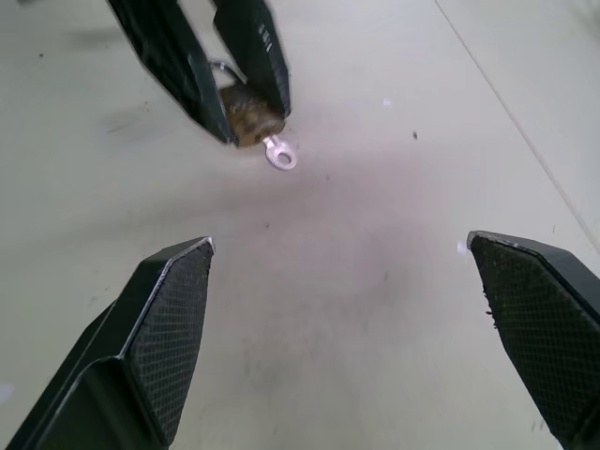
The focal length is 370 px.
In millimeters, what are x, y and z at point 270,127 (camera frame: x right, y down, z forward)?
(-10, -38, 147)

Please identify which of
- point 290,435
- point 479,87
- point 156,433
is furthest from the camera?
point 479,87

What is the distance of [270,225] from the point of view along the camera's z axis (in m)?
0.162

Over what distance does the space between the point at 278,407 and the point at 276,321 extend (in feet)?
0.099

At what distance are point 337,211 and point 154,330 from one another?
0.122 meters

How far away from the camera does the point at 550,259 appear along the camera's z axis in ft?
0.236

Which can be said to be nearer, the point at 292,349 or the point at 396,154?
the point at 292,349

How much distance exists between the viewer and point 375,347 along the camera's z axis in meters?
0.148

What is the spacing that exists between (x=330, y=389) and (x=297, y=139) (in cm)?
11.8

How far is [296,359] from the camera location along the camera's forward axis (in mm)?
138

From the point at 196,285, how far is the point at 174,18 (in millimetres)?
88

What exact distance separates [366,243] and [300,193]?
0.038 meters

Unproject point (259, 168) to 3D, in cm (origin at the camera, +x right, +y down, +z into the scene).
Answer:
(-1.7, -2.6, 17.4)

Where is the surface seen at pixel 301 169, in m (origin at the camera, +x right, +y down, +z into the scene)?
(0.003, -0.027, 0.181)

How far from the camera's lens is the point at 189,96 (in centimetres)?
12.7

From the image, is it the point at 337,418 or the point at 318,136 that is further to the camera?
the point at 318,136

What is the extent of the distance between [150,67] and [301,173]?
0.080 meters

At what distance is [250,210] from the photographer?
162 millimetres

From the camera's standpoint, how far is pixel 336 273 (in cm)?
16.0

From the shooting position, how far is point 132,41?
126mm

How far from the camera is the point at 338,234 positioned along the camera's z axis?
6.68 inches

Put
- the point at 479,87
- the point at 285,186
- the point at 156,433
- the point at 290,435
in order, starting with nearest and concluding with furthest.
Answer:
1. the point at 156,433
2. the point at 290,435
3. the point at 285,186
4. the point at 479,87

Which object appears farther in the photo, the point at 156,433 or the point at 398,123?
the point at 398,123
